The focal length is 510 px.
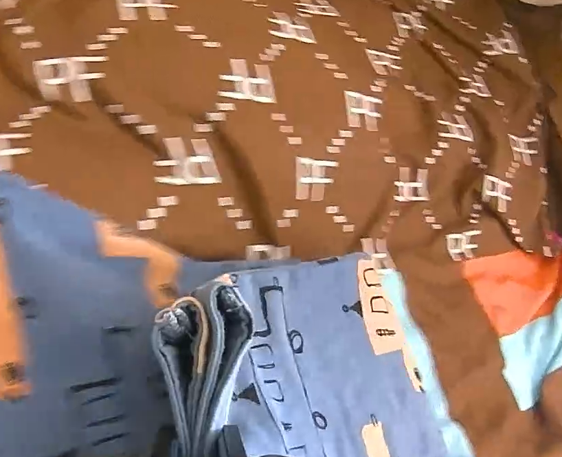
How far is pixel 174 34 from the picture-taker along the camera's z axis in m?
0.273

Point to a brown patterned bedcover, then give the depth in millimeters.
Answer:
(80,43), 243 millimeters

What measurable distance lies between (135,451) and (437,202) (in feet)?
0.990

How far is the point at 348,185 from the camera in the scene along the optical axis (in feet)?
1.130

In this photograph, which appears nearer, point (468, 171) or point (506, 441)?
point (506, 441)

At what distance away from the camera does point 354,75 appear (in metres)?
0.358

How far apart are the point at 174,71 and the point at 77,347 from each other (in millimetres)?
156

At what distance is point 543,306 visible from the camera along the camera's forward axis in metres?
0.408

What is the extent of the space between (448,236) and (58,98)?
0.974 feet

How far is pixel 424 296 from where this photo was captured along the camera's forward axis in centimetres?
35.3

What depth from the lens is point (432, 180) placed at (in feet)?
1.277

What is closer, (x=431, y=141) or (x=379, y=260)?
(x=379, y=260)

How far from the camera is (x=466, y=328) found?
35.6cm

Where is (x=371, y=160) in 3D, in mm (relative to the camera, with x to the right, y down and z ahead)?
(65, -49, 359)

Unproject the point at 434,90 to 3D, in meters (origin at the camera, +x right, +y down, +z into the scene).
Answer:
(0.132, -0.120, 0.411)

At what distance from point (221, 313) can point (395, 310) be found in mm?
203

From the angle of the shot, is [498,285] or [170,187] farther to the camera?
[498,285]

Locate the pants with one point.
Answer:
(200, 377)

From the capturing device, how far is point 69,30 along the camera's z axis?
9.55 inches
